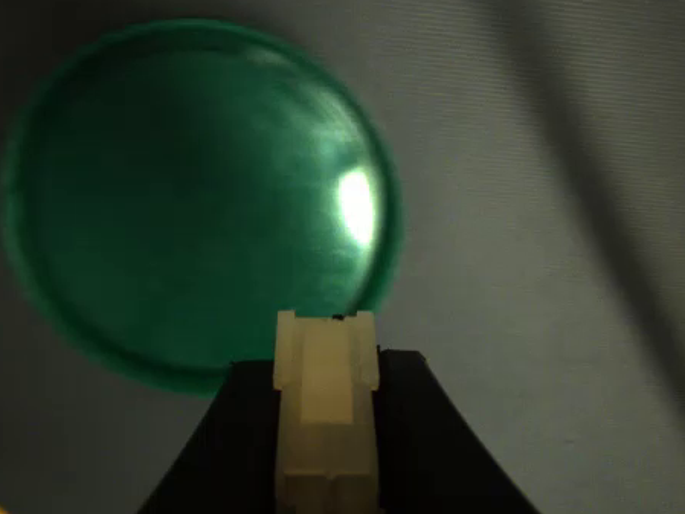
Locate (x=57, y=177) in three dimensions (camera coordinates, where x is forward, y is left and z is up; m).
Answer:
(0.198, 0.061, 0.017)

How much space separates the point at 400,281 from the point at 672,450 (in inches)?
3.44

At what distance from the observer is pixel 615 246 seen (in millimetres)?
215

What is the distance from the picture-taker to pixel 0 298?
0.208 m

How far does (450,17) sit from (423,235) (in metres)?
0.048

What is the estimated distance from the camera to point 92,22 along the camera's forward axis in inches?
7.31

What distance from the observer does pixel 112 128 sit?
19.5 cm

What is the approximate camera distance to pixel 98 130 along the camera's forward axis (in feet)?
0.639

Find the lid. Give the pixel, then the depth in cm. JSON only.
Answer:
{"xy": [183, 215], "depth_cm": 20.3}

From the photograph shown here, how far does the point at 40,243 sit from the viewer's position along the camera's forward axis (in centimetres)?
20.3

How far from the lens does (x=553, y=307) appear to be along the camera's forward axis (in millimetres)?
221

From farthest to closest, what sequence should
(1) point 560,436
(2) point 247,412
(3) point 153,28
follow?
1. (1) point 560,436
2. (3) point 153,28
3. (2) point 247,412

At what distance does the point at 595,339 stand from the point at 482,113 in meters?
0.064

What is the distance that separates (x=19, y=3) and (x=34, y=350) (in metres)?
0.078

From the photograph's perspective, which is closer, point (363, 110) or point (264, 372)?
point (264, 372)

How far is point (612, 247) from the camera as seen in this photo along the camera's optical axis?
215mm

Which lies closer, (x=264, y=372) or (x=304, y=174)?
(x=264, y=372)

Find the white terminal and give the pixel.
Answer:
(327, 444)

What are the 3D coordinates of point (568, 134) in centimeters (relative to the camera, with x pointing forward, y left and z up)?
(20.3, -4.9, 2.6)
